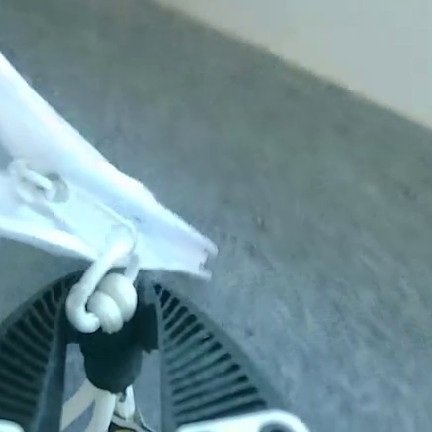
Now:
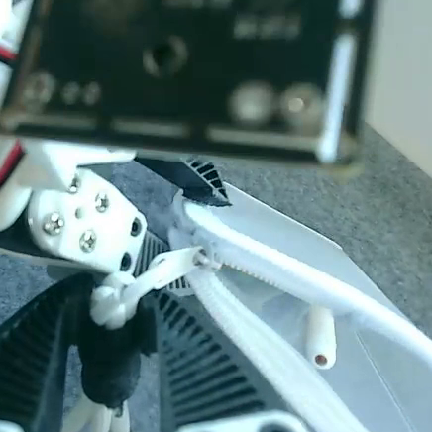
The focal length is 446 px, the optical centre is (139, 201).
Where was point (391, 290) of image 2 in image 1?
out of view
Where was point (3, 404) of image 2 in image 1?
on the gripper
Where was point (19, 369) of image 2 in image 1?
on the gripper
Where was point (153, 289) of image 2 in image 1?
moved
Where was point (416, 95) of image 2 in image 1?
out of view
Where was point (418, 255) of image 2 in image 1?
out of view
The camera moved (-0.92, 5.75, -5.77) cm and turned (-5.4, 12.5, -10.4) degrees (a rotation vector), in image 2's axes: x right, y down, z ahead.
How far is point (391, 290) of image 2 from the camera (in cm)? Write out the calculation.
Match in image 1: out of view, so can't triangulate
Depth ≈ 34.6 cm
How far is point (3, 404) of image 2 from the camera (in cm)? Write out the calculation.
Match in image 1: it moves with the camera, so can't triangulate
Depth ≈ 8.1 cm
